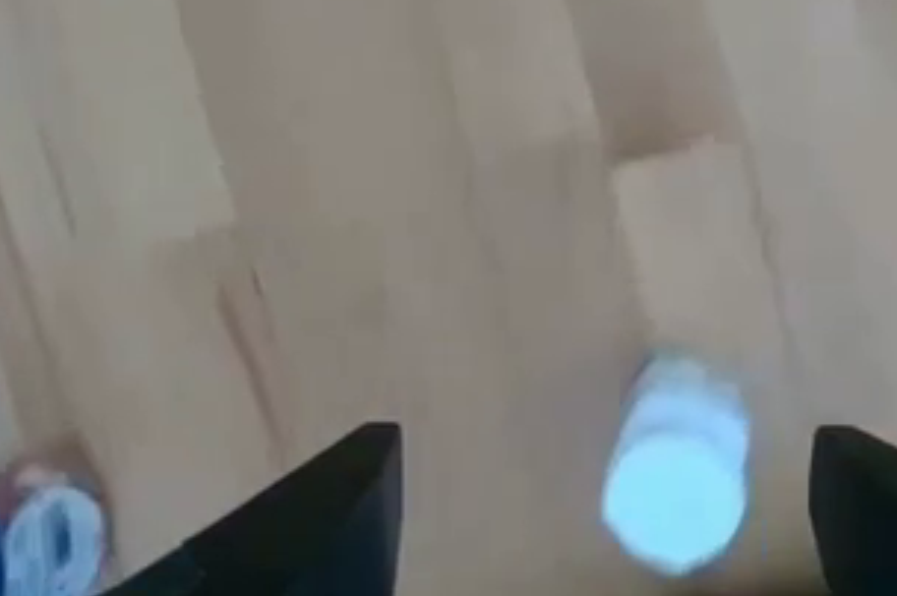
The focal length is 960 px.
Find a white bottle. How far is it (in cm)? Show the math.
Position in the image: (680, 467)
Opposite edges: (614, 447), (747, 486)
Apparent size = sqrt((747 - 614)^2 + (486 - 447)^2) = 139 px
Actual size: about 3.9 cm
Distance from the camera = focal length * actual size / apparent size = 960 * 3.9 / 139 = 26.9 cm
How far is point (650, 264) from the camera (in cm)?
33.5
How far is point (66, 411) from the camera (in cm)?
37.9
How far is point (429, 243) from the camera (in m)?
0.35
